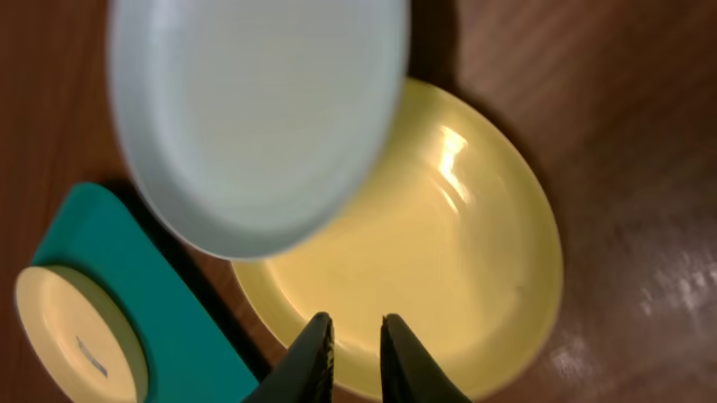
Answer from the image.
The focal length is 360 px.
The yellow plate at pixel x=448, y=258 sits 0.19m from the camera.
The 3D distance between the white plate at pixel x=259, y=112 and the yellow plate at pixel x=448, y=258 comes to 0.13m.
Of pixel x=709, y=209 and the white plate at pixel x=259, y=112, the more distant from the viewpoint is the white plate at pixel x=259, y=112.
